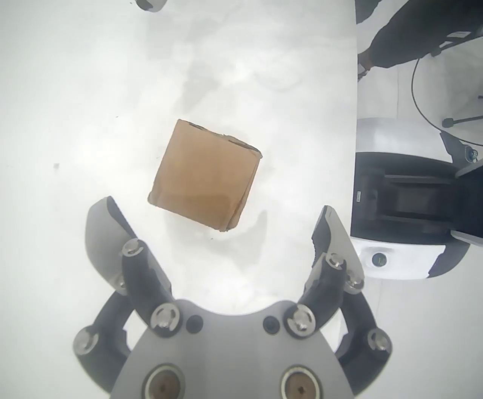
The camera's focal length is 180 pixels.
[request] please estimate depth for the carton at (205, 179)
A rough figure will do.
[reply] 16 cm
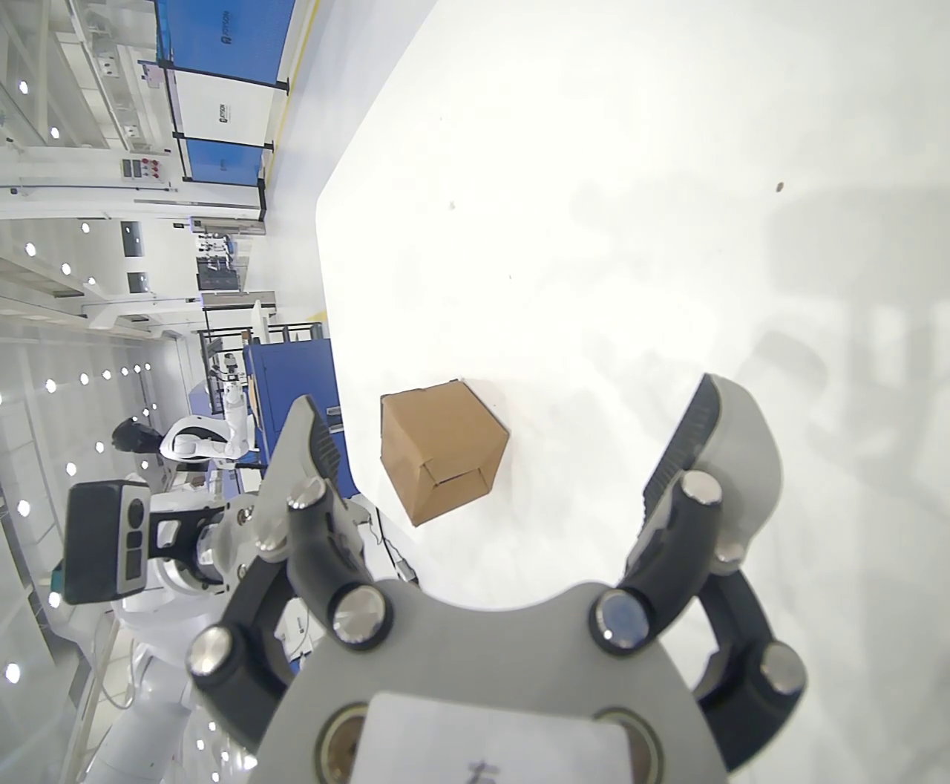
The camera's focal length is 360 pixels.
[request] please estimate depth for the carton at (441, 454)
A rough figure will do.
[reply] 27 cm
